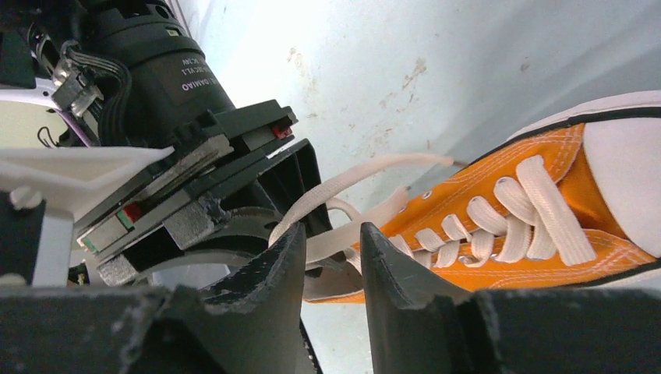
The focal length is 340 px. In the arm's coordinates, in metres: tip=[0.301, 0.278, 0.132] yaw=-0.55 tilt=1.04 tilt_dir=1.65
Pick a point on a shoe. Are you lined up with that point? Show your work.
Shoe: at (538, 220)
Where the gripper would land if lowered straight down: (425, 205)
Gap right in the image ≈ 0.064 m
Gap up in the image ≈ 0.001 m
Image right, in the arm's axes = (cos(yaw), sin(yaw)) = (cos(-0.55), sin(-0.55)) = (0.853, -0.523)
Image up, in the arm's axes = (-sin(yaw), cos(yaw)) = (0.523, 0.853)
Move = gap right × image right + gap up × image up = 0.064 × (0.853, -0.523) + 0.001 × (0.523, 0.853) = (0.055, -0.033) m
Goal = tip + move = (0.301, 0.278) + (0.055, -0.033) = (0.356, 0.245) m
Distance to move = √(0.055² + (-0.033)²) = 0.064 m
Lined up (within 0.02 m)? 0.064 ≥ 0.02, so no
